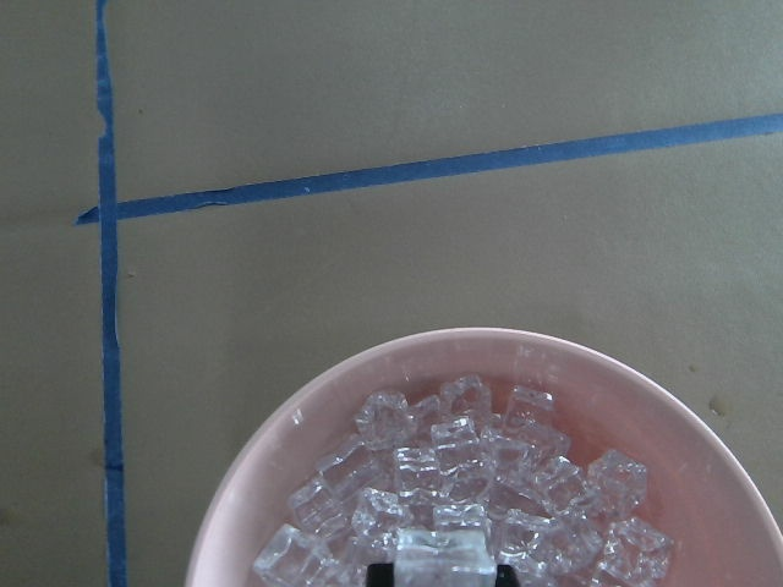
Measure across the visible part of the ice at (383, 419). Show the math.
Physical span ≈ 2.3 cm
Edges: (359, 429), (407, 411)
Span in the image = √((407 − 359)² + (429 − 411)²) = 51 px
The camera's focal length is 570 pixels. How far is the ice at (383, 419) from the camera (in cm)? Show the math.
Distance from the camera = focal length × physical span / span in the image = 570 × 2.3 / 51 = 25.7 cm
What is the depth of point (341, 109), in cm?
32.1
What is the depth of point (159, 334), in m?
0.309
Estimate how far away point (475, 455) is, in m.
0.244
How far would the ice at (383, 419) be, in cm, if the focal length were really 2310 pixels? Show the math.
Distance from the camera = focal length × physical span / span in the image = 2310 × 2.3 / 51 = 104.2 cm
